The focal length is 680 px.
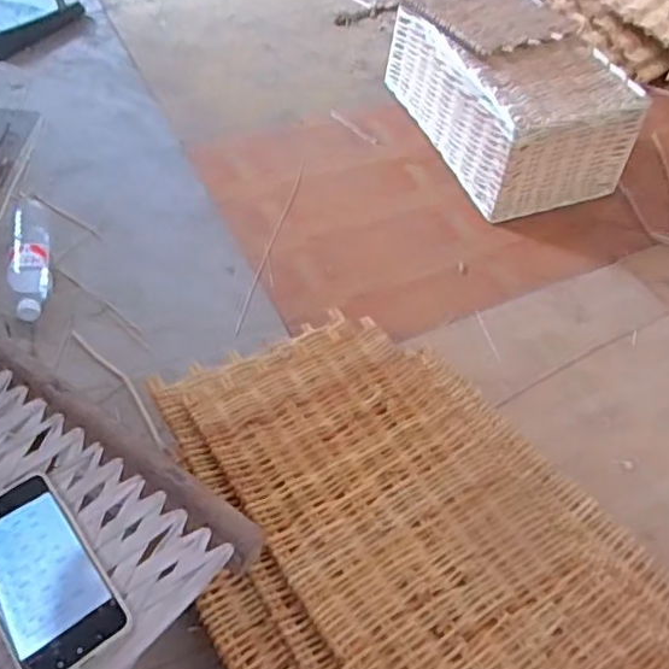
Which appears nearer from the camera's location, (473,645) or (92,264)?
(473,645)

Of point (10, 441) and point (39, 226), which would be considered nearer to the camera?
point (10, 441)

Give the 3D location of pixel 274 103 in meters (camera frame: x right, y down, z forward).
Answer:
(-0.119, -0.455, 1.336)

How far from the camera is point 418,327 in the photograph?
102.9 cm

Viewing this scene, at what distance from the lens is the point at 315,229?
3.791 feet

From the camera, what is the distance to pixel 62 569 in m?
0.51

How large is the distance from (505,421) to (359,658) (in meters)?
0.40

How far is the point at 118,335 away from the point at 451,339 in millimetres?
491

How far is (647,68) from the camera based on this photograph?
1400 millimetres

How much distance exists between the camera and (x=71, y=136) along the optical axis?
1.26 m

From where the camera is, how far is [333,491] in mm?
776

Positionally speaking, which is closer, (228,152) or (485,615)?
(485,615)

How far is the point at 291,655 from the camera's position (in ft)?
2.24

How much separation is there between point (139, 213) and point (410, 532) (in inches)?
27.47

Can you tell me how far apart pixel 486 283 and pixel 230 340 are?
1.384 feet

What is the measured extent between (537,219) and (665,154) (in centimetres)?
28.8

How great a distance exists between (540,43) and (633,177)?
293 millimetres

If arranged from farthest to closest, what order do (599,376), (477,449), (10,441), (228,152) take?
(228,152) > (599,376) > (477,449) > (10,441)

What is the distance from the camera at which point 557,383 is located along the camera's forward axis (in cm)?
97.7

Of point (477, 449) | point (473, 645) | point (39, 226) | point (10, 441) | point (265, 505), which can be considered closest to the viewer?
point (10, 441)

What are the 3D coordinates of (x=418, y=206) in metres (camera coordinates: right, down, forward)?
(0.150, -0.227, 1.206)

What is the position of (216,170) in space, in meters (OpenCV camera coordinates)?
(-0.210, -0.292, 1.208)

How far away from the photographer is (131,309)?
1018 mm
